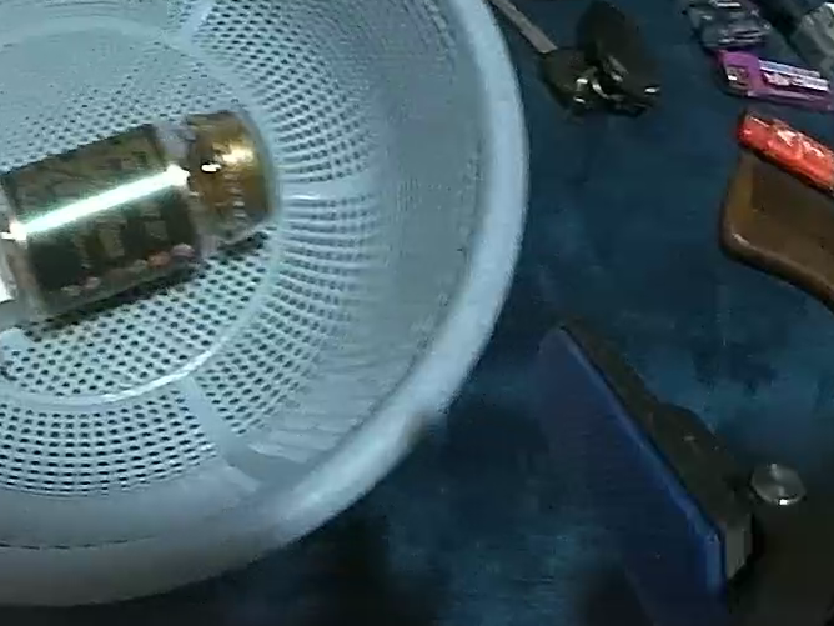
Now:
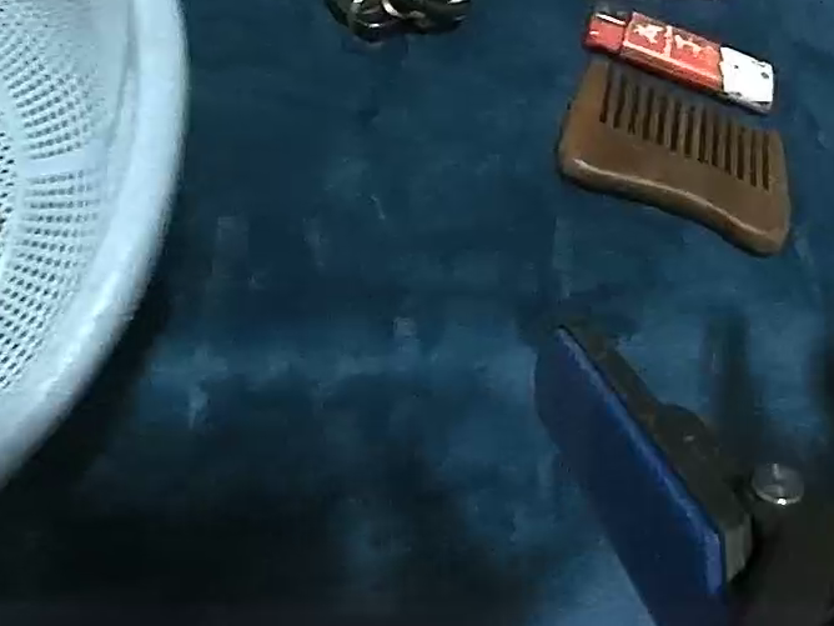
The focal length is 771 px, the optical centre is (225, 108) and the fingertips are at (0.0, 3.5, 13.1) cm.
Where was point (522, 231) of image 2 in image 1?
[694, 290]
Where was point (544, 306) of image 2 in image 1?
[711, 353]
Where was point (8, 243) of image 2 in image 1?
[271, 259]
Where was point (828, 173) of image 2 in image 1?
out of view
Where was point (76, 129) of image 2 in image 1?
[342, 158]
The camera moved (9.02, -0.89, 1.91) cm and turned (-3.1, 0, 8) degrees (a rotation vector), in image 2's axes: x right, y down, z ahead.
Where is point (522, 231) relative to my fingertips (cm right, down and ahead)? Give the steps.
In image 1: (694, 290)
Lens distortion: too large to triangulate
Depth by eye ≈ 23.1 cm
Right of the camera ≈ 9.5 cm
Down from the camera ≈ 3.9 cm
Offset = (right, down, depth) − fingertips = (9.5, 3.9, 23.1) − (0.0, 3.5, 13.1) = (9.5, 0.4, 10.0) cm
If I closed now, would that point be between the fingertips? no
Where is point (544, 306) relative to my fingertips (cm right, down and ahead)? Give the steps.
In image 1: (711, 353)
Lens distortion: too large to triangulate
Depth by eye ≈ 21.8 cm
Right of the camera ≈ 9.9 cm
Down from the camera ≈ 6.1 cm
Offset = (right, down, depth) − fingertips = (9.9, 6.1, 21.8) − (0.0, 3.5, 13.1) = (9.9, 2.6, 8.7) cm
If I closed now, would that point be between the fingertips? no
